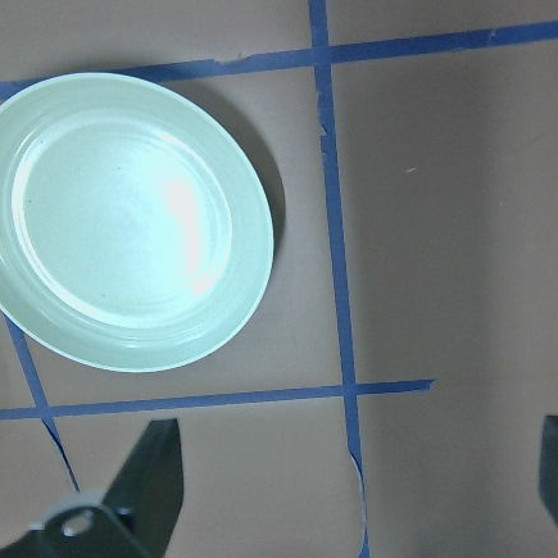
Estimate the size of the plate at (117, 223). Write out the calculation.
Physical size ≈ 19.5 cm
Edge pixels: (0, 107), (230, 338)
Size in pixels = sqrt((230 - 0)^2 + (338 - 107)^2) = 326 px
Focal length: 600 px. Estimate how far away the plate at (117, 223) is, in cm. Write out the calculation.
Distance from the camera = focal length * physical size / size in pixels = 600 * 19.5 / 326 = 35.9 cm
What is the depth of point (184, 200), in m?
0.382
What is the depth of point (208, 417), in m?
0.461
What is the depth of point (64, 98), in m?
0.348
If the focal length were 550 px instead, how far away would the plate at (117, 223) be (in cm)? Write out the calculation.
Distance from the camera = focal length * physical size / size in pixels = 550 * 19.5 / 326 = 32.9 cm
